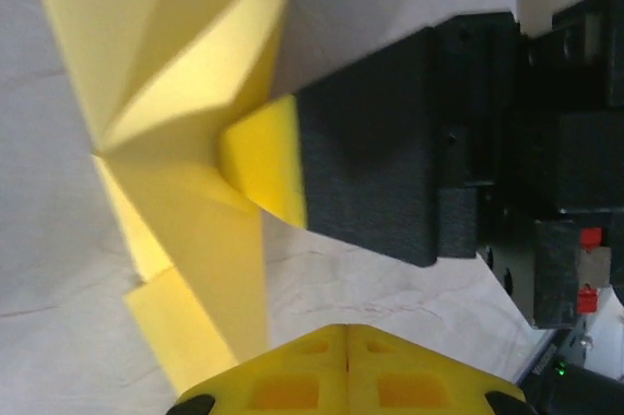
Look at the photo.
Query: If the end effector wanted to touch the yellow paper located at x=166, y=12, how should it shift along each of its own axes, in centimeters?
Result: Left by 4.8 cm / up by 6.4 cm / forward by 5.4 cm
